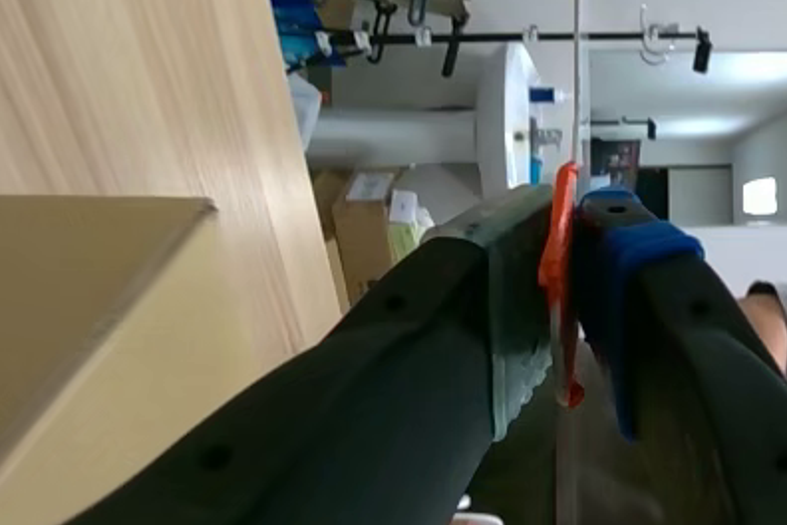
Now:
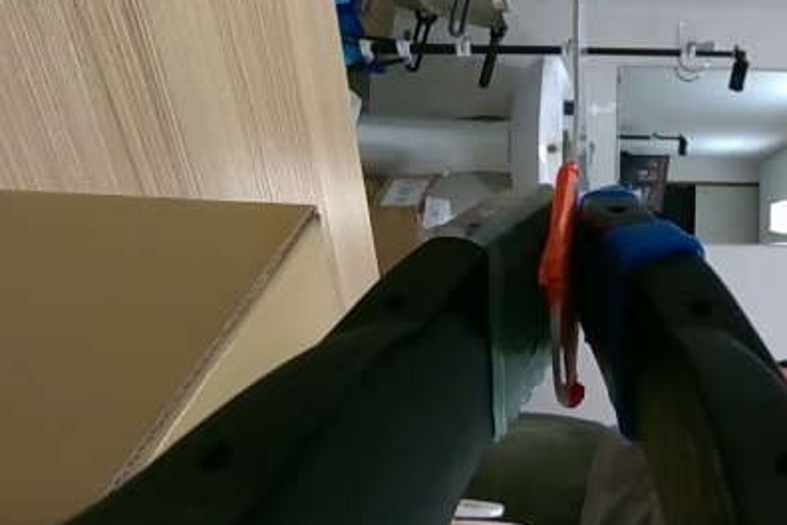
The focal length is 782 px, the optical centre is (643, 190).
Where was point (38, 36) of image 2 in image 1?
out of view
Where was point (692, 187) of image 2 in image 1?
[665, 172]
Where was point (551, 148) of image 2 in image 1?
[517, 136]
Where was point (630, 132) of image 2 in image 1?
[599, 117]
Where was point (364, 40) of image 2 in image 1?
[321, 33]
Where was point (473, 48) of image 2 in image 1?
[434, 37]
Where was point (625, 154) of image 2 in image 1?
[595, 140]
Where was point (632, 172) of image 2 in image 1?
[604, 157]
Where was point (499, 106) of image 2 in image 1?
[464, 95]
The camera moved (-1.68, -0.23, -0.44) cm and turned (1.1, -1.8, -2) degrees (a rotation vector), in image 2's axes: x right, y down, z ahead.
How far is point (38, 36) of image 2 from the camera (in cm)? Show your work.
In image 1: out of view, so can't triangulate
Estimated depth ≈ 23.8 cm
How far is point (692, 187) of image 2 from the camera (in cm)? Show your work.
In image 1: (665, 172)
Lens distortion: small
Corrected for the turn = (665, 172) rotated by (-1.1, 1.8, 2) degrees = (690, 188)
Shift in x = 690 − 692 = -2 px, too small to triangulate
Estimated depth ≈ 276.0 cm
